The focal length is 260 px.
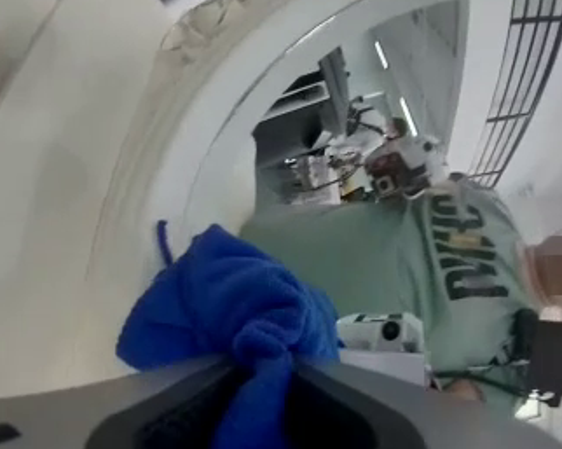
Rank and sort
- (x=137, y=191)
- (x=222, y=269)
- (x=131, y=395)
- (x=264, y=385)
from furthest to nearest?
(x=137, y=191), (x=222, y=269), (x=264, y=385), (x=131, y=395)

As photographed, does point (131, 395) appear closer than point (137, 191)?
Yes

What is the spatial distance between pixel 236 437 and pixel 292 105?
2.851 ft

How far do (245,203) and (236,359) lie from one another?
1.885 feet

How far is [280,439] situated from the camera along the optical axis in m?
0.079

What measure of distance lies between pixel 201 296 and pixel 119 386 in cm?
4.7

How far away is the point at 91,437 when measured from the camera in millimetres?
42

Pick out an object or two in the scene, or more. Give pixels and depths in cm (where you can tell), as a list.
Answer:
- mirror (519, 128)
- cloth (233, 331): 9.9 cm

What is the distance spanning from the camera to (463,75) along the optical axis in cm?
232.7

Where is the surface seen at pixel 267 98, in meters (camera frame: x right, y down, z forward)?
(-0.010, -0.110, 0.218)

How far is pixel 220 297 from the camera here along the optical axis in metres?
0.104

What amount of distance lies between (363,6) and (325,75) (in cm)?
58.1

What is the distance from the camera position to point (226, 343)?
9.8 cm

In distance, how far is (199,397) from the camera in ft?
0.238

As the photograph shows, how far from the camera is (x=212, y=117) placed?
0.645 feet

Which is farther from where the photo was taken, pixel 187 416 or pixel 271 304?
pixel 271 304

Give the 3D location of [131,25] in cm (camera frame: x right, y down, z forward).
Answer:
(-18.8, -26.0, 26.4)

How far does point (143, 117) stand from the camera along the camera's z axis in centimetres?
24.2
